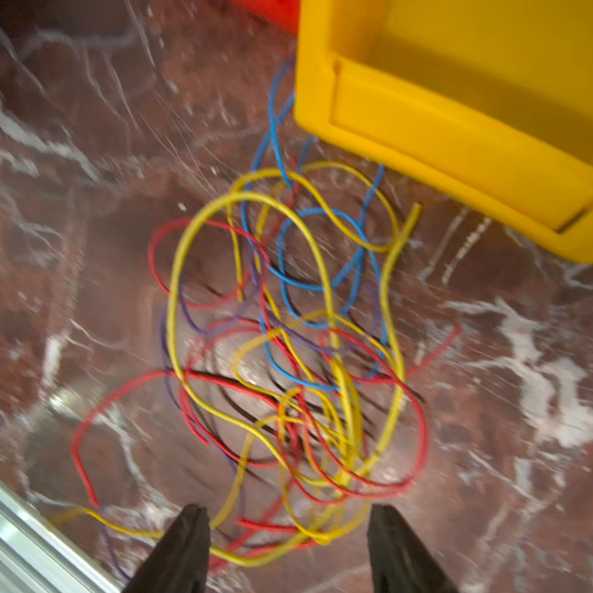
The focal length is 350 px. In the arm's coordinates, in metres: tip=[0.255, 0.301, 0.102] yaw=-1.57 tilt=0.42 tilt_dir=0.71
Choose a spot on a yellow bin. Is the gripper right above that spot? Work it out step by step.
Yellow bin: at (572, 112)
Spot straight below the gripper: (338, 398)
Gap right in the picture ≈ 0.089 m
Gap up in the picture ≈ 0.119 m
Picture right, in the arm's axes = (cos(yaw), sin(yaw)) = (cos(-1.57), sin(-1.57)) = (0.001, -1.000)
Picture up, in the arm's axes = (-sin(yaw), cos(yaw)) = (1.000, 0.001)
Move = gap right * picture right + gap up * picture up = 0.089 * (0.001, -1.000) + 0.119 * (1.000, 0.001) = (0.119, -0.089) m
Goal = tip + move = (0.255, 0.301) + (0.119, -0.089) = (0.374, 0.212) m
Distance to move = sqrt(0.119^2 + (-0.089)^2) = 0.149 m
Lined up (within 0.02 m)? 0.149 >= 0.02, so no
